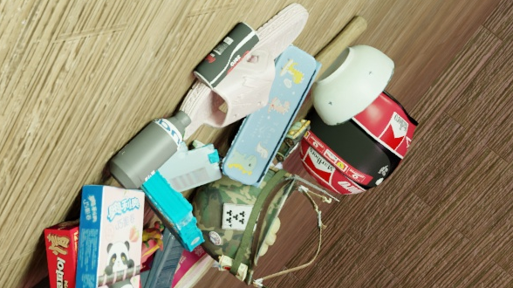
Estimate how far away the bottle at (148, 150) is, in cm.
91.8
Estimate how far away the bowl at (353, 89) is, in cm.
135.3
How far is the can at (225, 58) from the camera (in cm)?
91.5
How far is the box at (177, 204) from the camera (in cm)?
107.4
